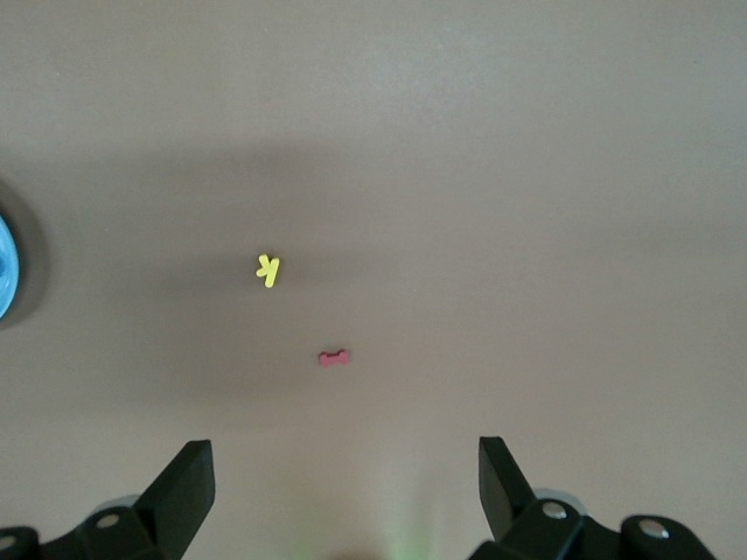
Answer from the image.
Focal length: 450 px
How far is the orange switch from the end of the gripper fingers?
I don't see any orange switch in this image.

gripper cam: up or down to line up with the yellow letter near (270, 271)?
In the picture, up.

